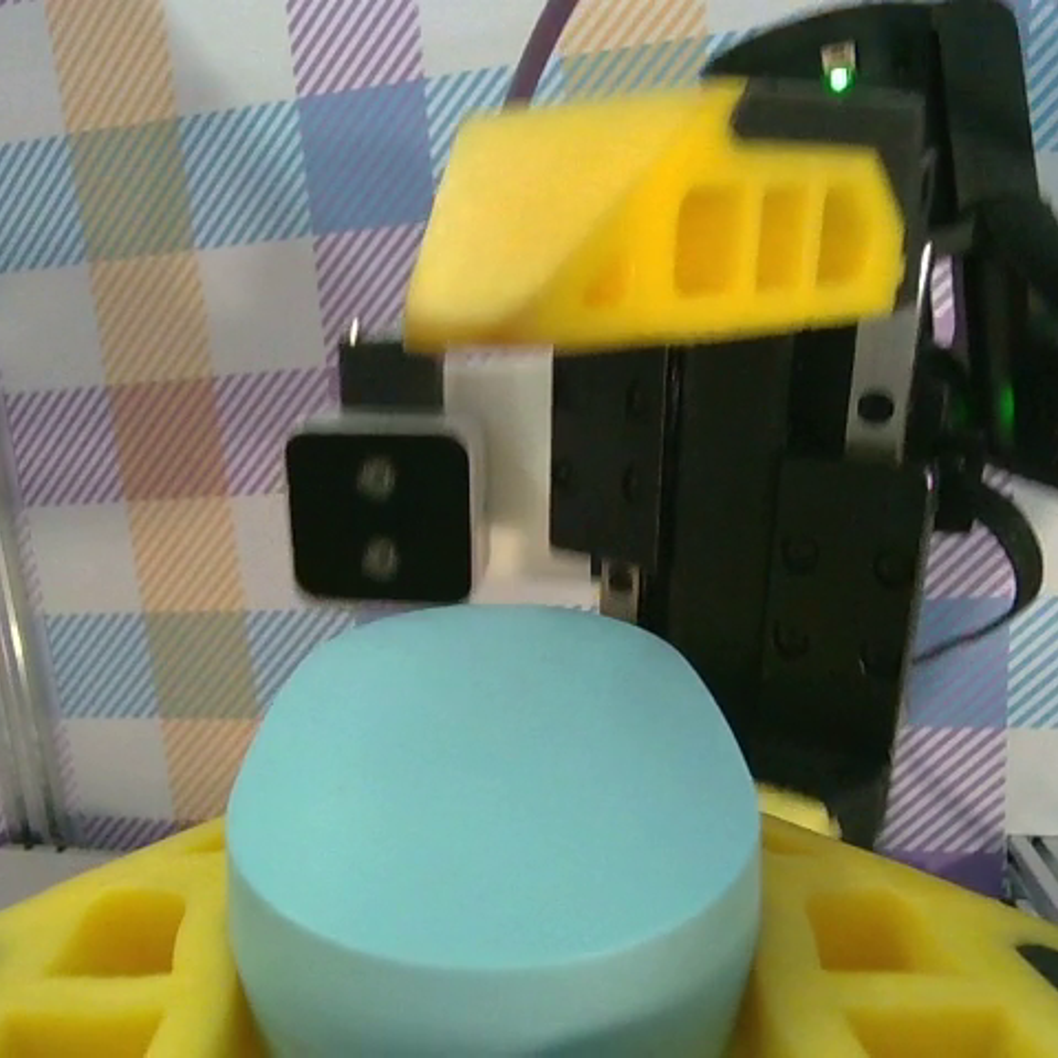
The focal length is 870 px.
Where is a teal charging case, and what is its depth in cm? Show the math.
Position in the image: (494, 803)
Endpoints: (228, 832), (757, 832)
Apparent span = 757 − 228 = 529 px
True span ≈ 3.8 cm
Distance from the camera = focal length × true span ÷ apparent span = 870 × 3.8 ÷ 529 = 6.2 cm
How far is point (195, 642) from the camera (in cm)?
67.2
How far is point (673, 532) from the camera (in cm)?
15.9
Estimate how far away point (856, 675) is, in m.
0.145
